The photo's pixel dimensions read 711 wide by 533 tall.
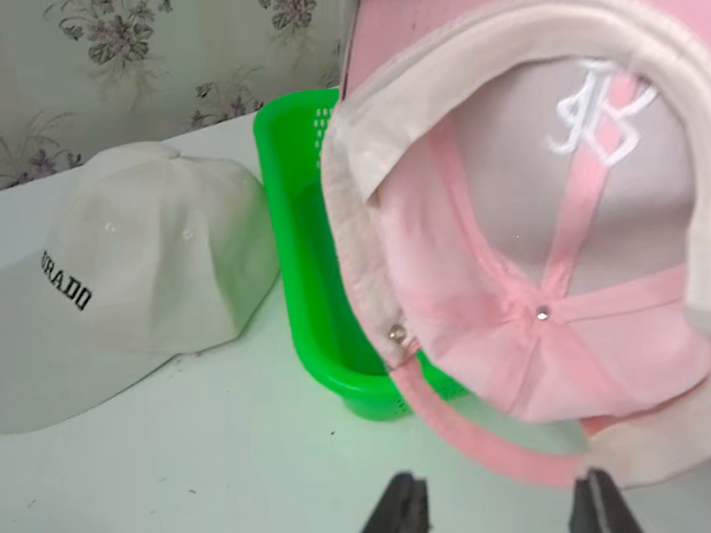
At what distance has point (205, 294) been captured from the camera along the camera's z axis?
0.500 meters

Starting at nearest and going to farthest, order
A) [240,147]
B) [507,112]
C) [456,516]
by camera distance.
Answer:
[507,112] → [456,516] → [240,147]

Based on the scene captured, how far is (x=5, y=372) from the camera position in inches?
20.41

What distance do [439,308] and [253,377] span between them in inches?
11.74

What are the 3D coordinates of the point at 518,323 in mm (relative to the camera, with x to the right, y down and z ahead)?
(76, 24, 248)

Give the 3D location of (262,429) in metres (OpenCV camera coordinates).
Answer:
(-0.063, 0.115, 0.481)

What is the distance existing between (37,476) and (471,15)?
43.3 cm

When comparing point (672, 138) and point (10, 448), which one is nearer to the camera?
point (672, 138)

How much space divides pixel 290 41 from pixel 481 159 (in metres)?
0.662

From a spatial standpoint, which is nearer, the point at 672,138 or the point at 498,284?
the point at 672,138

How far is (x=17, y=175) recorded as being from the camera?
0.722 meters

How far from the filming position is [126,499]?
1.477 ft

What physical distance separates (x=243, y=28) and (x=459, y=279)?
0.631 meters

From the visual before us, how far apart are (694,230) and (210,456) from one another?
396 millimetres

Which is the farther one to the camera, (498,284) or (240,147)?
(240,147)

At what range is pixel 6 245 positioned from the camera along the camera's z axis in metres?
0.612

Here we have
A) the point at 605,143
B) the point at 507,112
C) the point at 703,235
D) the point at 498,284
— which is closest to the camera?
the point at 703,235

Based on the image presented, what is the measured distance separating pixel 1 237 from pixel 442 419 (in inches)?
20.51

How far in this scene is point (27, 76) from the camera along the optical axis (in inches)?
26.19

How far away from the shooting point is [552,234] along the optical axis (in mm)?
219

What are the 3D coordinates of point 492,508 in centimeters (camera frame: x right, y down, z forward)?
(10.8, 16.9, 42.8)

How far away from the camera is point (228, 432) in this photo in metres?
0.479

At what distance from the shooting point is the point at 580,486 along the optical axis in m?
0.087
